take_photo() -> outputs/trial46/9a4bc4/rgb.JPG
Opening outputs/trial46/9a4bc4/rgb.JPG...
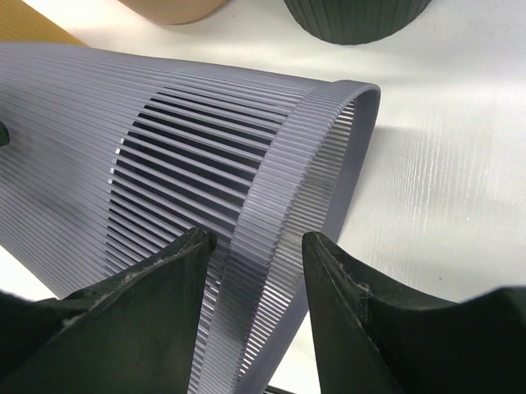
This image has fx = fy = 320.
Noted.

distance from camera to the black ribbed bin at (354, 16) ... 30.0 centimetres
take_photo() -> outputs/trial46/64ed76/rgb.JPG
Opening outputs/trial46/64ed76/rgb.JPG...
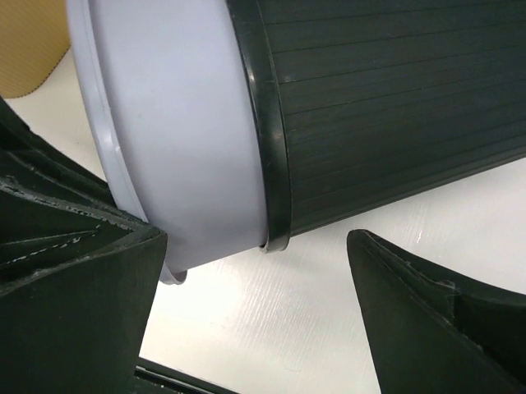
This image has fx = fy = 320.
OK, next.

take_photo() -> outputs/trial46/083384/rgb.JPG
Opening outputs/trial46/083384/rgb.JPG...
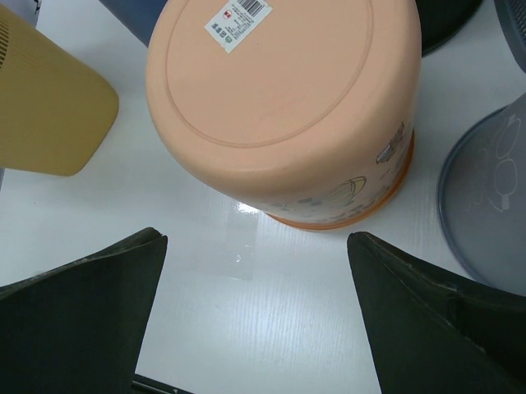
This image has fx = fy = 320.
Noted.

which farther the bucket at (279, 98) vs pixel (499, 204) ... pixel (499, 204)
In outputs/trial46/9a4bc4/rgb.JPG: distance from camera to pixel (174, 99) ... 16.9 centimetres
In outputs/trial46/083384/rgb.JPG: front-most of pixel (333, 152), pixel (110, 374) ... pixel (110, 374)
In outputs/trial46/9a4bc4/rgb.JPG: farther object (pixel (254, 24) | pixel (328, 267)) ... pixel (254, 24)
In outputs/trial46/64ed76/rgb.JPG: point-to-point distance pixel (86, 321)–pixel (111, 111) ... 9.6 centimetres
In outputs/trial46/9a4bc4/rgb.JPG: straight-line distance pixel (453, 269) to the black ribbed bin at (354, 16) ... 27.5 centimetres
